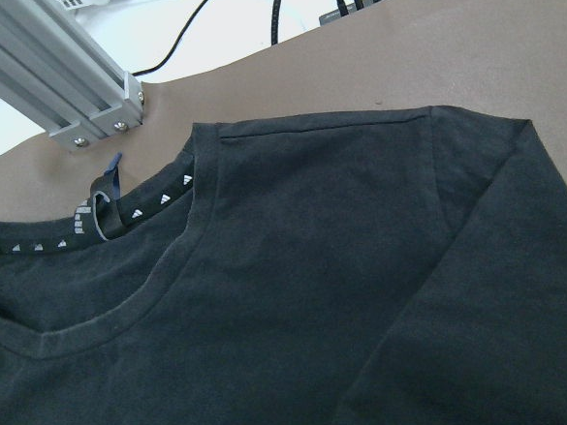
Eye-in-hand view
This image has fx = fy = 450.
Query: How far is the sleeve near (496, 269) from the spot at pixel (165, 287) (mm)? Tell me briefly.
Result: About 172 mm apart.
Query: How far off is the sleeve near (496, 269) from whoever took this picture (mm)? Tell me briefly.
Result: Roughly 194 mm from the viewpoint.
Query: What depth would a depth sensor at the camera report for the spot at pixel (393, 197) (mm)? Tell me briefly.
Result: Looks like 232 mm.
Query: does the spot at pixel (165, 287) exceed 100 mm in distance from the camera
Result: Yes.
